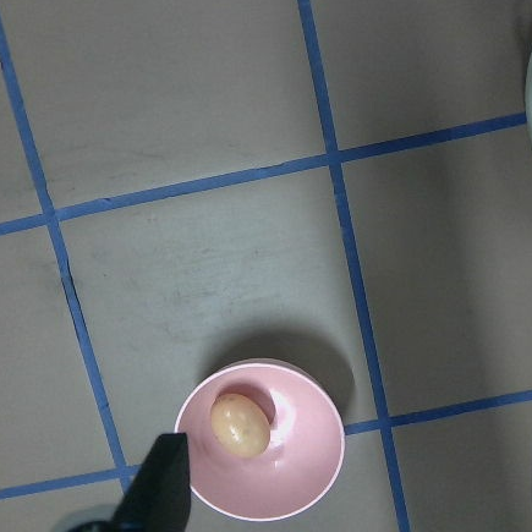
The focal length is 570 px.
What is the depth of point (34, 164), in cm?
46.2
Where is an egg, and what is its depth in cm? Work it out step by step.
Location: (240, 424)
Opposite edges: (215, 400), (263, 449)
Size in the image = sqrt((263 - 215)^2 + (449 - 400)^2) = 69 px
Real size: about 5.6 cm
Depth = focal length * real size / size in the image = 570 * 5.6 / 69 = 46.3 cm
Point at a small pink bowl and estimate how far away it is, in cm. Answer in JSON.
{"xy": [269, 486], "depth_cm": 48.2}
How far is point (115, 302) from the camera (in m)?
0.483
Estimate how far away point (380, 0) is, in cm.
44.0
